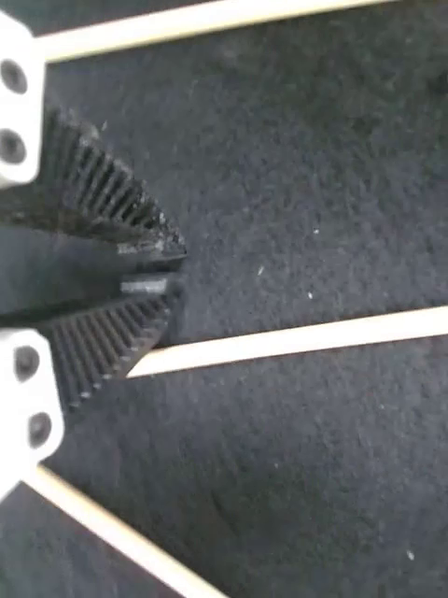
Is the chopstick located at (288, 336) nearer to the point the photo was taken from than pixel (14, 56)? no
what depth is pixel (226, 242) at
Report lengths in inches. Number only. 4.6
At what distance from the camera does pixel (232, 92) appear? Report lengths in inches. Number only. 4.5
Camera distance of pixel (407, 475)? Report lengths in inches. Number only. 4.2
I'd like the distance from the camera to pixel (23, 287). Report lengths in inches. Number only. 5.5
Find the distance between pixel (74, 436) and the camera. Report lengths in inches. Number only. 5.4
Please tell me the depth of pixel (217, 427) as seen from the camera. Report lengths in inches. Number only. 4.8
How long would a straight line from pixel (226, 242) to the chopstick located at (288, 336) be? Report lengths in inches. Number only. 1.2
